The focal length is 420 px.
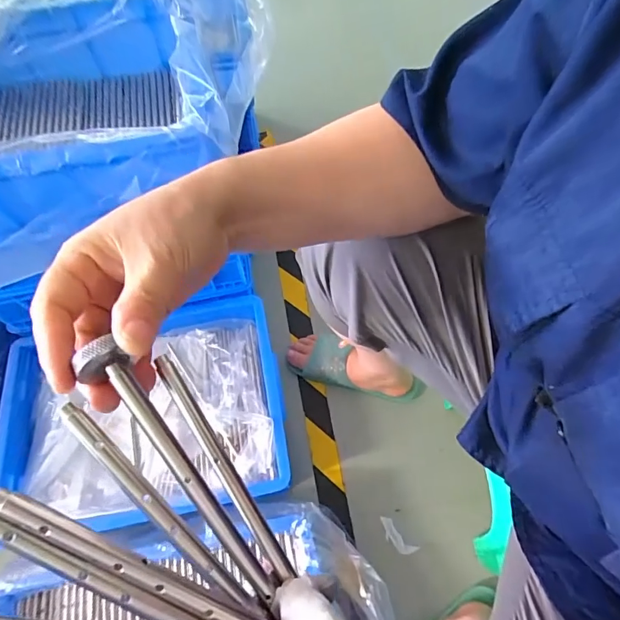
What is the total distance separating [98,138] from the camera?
423mm

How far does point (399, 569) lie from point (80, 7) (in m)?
0.885

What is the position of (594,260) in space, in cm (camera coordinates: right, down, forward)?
(12.3, -2.1, 18.0)

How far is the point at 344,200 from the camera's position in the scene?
283 millimetres

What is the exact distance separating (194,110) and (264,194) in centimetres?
24.6

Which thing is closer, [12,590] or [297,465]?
[12,590]

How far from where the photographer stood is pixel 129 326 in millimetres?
180

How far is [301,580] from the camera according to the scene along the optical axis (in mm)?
200

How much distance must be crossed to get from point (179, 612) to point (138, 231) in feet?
0.559

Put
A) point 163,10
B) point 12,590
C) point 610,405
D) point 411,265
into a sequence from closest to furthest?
point 610,405, point 411,265, point 12,590, point 163,10

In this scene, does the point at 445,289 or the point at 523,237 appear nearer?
the point at 523,237

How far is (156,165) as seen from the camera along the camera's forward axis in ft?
1.431

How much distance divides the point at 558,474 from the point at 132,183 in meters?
0.475

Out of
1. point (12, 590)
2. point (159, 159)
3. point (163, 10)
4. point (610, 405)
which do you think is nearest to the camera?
point (610, 405)

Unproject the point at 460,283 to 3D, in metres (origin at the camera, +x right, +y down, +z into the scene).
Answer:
(0.134, -0.024, 0.369)

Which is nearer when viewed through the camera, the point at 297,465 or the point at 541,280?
the point at 541,280

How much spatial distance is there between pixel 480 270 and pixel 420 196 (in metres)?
0.099

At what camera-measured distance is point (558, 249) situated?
0.643 ft

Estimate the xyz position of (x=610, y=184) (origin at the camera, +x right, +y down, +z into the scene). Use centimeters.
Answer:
(12.8, -5.4, 17.7)

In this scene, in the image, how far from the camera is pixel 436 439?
26.13 inches

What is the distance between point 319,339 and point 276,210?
1.608 feet

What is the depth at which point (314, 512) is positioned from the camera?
550 millimetres

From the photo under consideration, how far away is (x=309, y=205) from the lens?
27.0 cm
